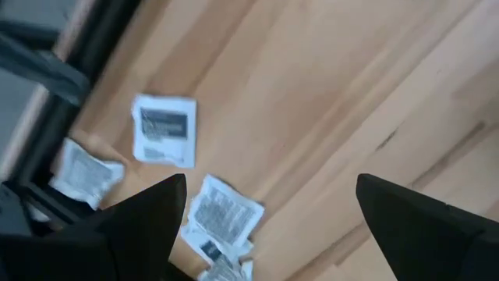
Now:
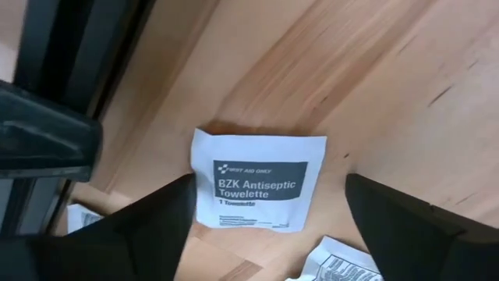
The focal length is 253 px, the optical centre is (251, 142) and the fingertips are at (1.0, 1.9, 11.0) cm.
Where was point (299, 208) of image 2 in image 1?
[188, 148]
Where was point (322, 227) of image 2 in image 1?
[204, 165]
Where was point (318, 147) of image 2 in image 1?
[192, 106]
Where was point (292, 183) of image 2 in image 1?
[181, 128]
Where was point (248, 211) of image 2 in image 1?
[159, 146]
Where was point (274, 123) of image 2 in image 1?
[173, 90]
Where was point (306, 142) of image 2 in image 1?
[186, 102]
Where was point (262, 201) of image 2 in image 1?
[166, 140]
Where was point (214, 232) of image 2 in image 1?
[144, 166]
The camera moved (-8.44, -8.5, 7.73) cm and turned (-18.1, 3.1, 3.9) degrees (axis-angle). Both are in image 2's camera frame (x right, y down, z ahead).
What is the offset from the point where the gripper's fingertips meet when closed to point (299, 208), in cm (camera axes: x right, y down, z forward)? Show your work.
In image 1: (188, 148)
Lens distortion: small
Corrected for the turn = (188, 148) rotated by (18.1, -3.1, -3.9) degrees = (168, 71)
Disparity in y = 71 − 208 = -137 px
Pixels from centre = 71 − 142 = -71 px
Depth = (focal length × move down − pixels from centre × move ahead) / disparity = (253 × (-8.5) − (-71) × 7.73) / (-137) = (-2150.5 − (-548.83)) / (-137) = -1601.67 / (-137) = 11.7 cm
Right of the camera = (x − centre x) × depth / focal length = (299 − 251) × 11.7 / 253 = 2.2 cm
Down from the camera = (y − centre y) × depth / focal length = (208 − 142) × 11.7 / 253 = 3.1 cm
Offset = (right, down, depth) − fingertips = (2.2, 3.1, 11.7) − (1.0, 1.9, 11.0) = (1.2, 1.2, 0.7) cm
If I closed now, would that point be between the fingertips? maybe
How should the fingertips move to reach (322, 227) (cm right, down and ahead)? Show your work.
In image 1: (204, 165)
Lens distortion: small
Corrected for the turn = (204, 165) rotated by (18.1, -3.1, -3.9) degrees = (187, 88)
Disparity in y = 88 − 227 = -139 px
Pixels from centre = 88 − 142 = -54 px
Depth = (focal length × move down − pixels from centre × move ahead) / disparity = (253 × (-8.5) − (-54) × 7.73) / (-139) = (-2150.5 − (-417.42)) / (-139) = -1733.08 / (-139) = 12.5 cm
Right of the camera = (x − centre x) × depth / focal length = (322 − 251) × 12.5 / 253 = 3.5 cm
Down from the camera = (y − centre y) × depth / focal length = (227 − 142) × 12.5 / 253 = 4.2 cm
Offset = (right, down, depth) − fingertips = (3.5, 4.2, 12.5) − (1.0, 1.9, 11.0) = (2.5, 2.3, 1.5) cm
If I closed now, would that point be between the fingertips? no
